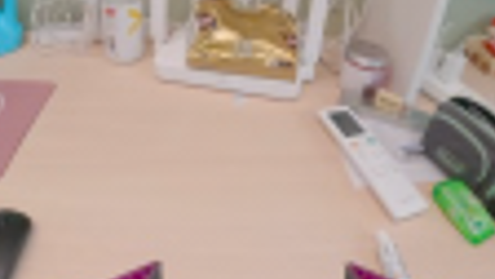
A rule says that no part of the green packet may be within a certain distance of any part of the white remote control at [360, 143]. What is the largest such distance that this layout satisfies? About 0.9 inches.
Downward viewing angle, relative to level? About 41 deg.
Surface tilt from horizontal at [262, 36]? About 65 deg.
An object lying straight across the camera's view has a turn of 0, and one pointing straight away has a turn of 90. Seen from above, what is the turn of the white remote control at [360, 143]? About 70 deg.
